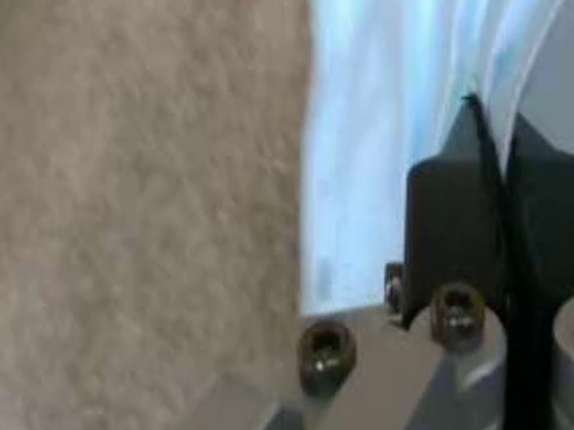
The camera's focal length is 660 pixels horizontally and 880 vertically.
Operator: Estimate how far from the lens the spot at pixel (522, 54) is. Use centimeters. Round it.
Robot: Roughly 13 cm
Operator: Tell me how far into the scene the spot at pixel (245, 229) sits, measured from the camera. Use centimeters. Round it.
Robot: Roughly 28 cm
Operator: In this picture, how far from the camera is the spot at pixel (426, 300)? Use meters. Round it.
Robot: Roughly 0.10 m
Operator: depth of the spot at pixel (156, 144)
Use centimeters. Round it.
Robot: Roughly 34 cm
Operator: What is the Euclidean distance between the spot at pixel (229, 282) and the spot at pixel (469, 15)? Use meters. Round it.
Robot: Roughly 0.16 m
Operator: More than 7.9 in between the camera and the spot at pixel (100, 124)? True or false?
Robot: True
